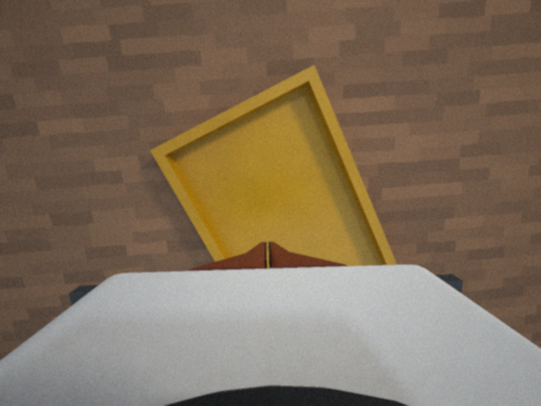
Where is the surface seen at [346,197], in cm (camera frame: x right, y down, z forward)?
(5.5, -0.4, 17.9)

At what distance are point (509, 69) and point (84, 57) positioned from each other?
28.0cm

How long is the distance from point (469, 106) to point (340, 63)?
9.6 cm

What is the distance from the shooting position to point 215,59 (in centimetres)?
16.1

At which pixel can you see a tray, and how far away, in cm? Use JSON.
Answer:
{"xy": [275, 178], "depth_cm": 17.5}

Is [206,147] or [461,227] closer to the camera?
[206,147]

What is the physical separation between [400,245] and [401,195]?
3.9 cm

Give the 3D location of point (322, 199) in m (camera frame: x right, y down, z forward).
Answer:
(0.037, -0.003, 0.179)

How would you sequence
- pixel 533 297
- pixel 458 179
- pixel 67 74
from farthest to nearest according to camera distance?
1. pixel 533 297
2. pixel 458 179
3. pixel 67 74

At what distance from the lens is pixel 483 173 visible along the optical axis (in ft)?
0.598

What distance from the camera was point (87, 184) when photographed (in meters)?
0.174

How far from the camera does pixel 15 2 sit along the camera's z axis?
0.151m

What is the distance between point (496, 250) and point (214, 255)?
0.715ft

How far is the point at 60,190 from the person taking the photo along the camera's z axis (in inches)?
6.86

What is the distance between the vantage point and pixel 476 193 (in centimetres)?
18.5

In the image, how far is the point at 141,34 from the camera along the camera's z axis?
0.156 meters

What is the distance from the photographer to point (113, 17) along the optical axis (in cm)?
15.4

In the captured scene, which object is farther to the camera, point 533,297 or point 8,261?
point 533,297
